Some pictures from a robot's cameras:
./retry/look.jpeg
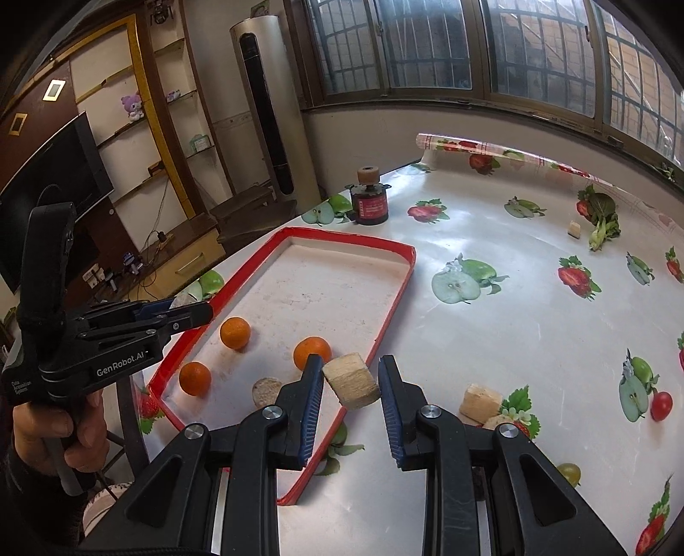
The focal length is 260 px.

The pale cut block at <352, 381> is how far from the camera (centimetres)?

Maybe 10.5 cm.

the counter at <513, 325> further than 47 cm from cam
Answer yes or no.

No.

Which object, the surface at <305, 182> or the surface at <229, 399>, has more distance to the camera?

I'd go with the surface at <305, 182>.

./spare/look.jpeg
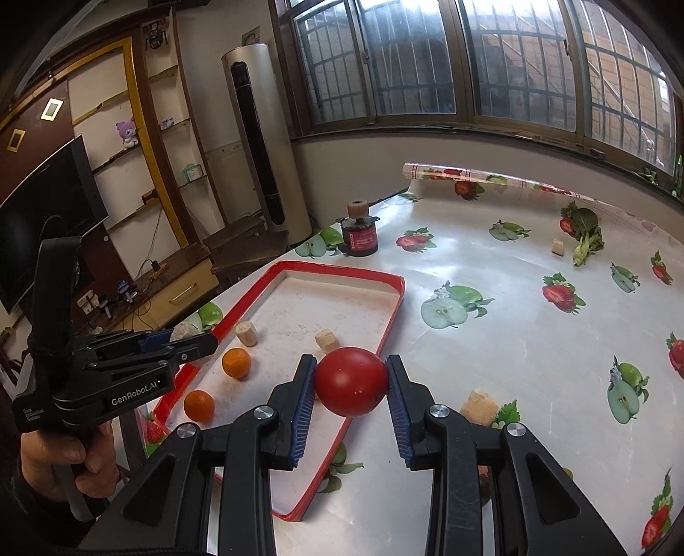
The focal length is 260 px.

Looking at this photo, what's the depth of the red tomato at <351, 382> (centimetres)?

About 9.9 cm from the camera.

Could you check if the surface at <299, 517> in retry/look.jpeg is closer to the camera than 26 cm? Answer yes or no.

Yes.

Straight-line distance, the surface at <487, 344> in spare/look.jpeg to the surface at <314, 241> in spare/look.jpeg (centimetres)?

Roughly 33.8 cm in a straight line.

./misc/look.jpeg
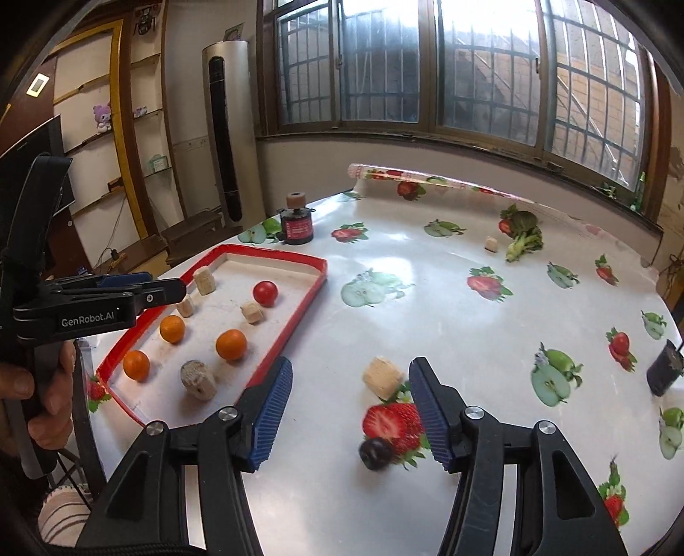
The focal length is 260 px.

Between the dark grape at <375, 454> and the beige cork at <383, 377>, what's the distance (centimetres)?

Roughly 7.0 cm.

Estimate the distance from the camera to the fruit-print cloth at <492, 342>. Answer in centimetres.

Around 27.4 cm.

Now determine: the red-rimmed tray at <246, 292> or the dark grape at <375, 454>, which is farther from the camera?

The red-rimmed tray, it's more distant.

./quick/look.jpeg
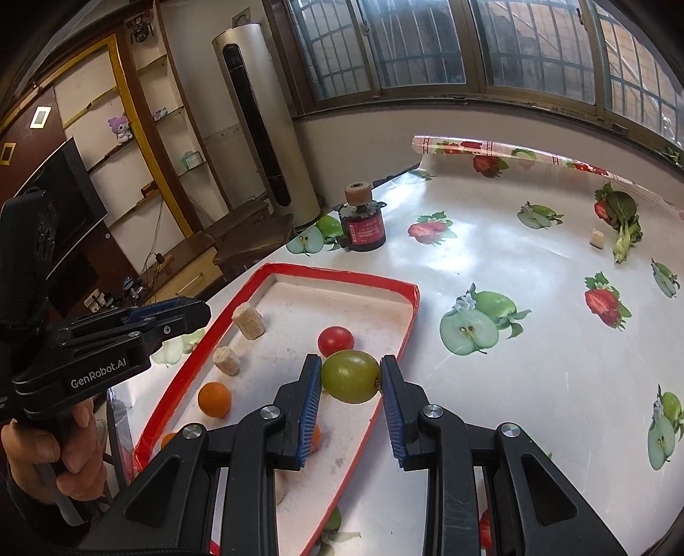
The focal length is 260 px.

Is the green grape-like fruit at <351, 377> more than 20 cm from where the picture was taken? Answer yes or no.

No.

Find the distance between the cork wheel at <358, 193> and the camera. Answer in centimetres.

The cork wheel at <358, 193> sits about 31.0 cm away.

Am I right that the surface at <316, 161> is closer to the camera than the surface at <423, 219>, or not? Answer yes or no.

No.

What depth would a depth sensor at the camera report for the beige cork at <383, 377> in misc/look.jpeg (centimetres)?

22.0 cm from the camera.

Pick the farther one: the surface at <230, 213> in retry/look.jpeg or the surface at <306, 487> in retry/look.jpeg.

The surface at <230, 213> in retry/look.jpeg, it's more distant.

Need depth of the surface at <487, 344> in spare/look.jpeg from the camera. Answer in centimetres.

Looks like 26.2 cm.

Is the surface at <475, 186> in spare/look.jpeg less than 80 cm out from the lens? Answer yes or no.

Yes.

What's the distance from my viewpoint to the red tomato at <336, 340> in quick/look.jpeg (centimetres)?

23.0 cm, roughly.

